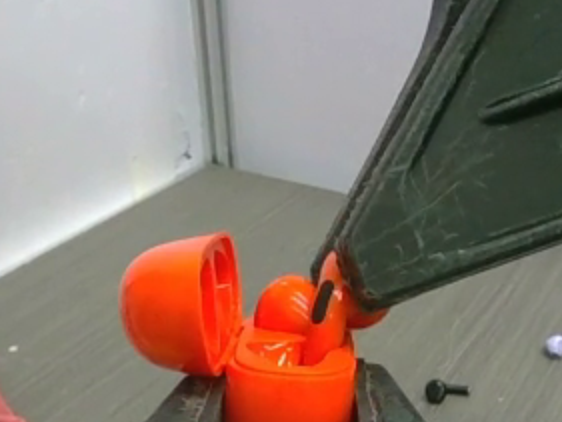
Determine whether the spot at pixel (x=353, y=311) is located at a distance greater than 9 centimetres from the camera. Yes
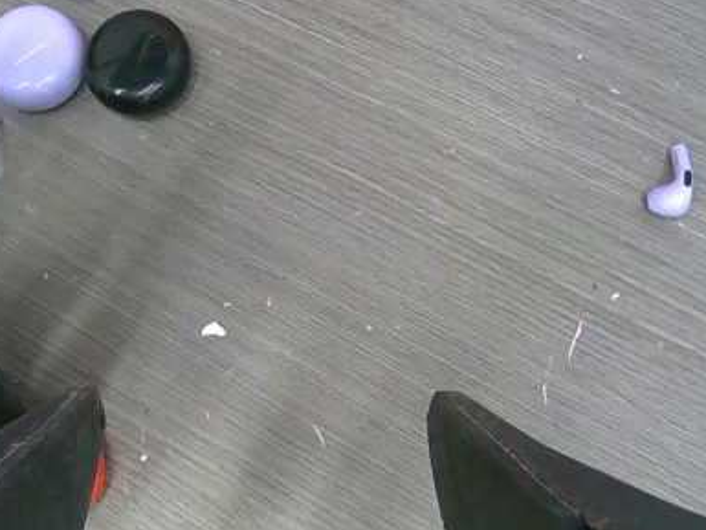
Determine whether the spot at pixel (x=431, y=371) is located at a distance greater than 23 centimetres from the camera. Yes
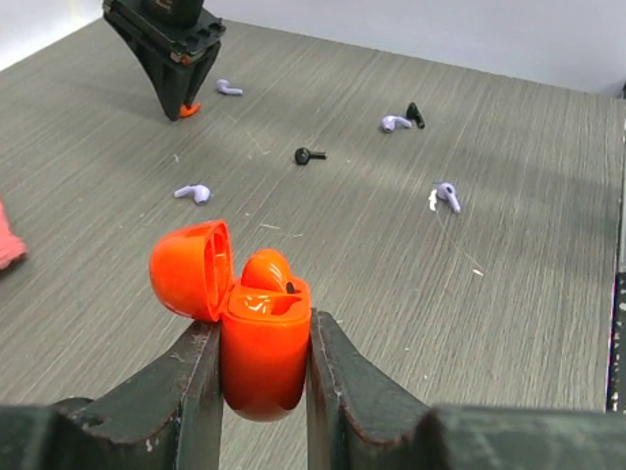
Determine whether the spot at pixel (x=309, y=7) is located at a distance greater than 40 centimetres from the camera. Yes
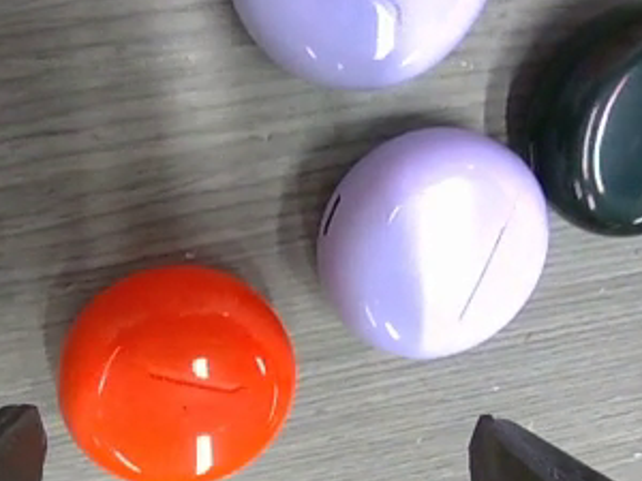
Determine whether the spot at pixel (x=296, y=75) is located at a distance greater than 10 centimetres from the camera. Yes
